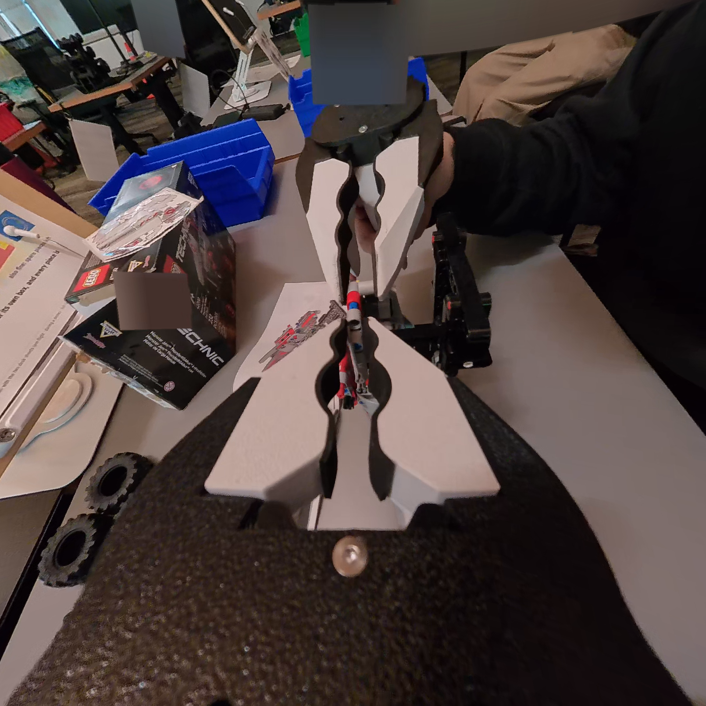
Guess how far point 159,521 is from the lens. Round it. about 6 cm
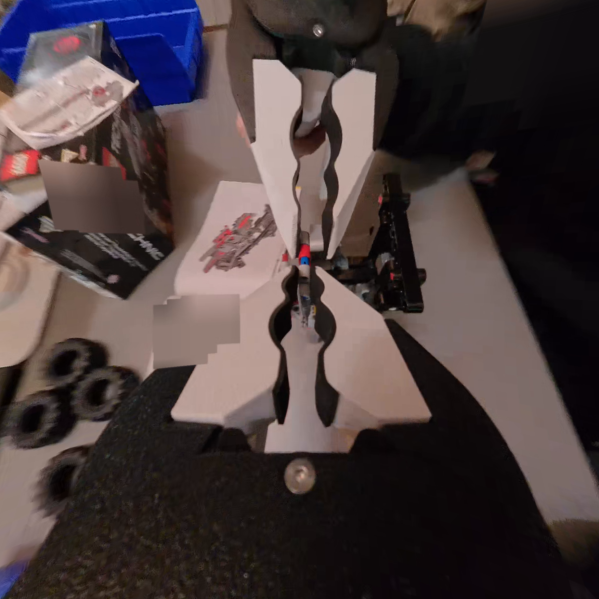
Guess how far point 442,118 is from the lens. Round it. about 29 cm
